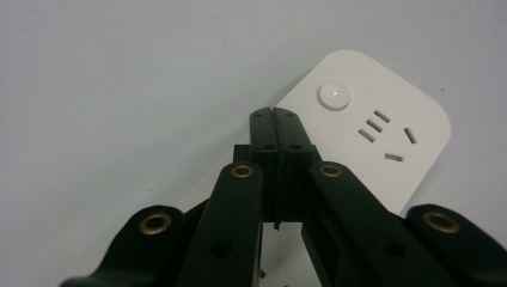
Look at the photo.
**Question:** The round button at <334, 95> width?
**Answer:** Around 0.014 m

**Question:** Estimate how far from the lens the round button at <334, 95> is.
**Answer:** Around 0.117 m

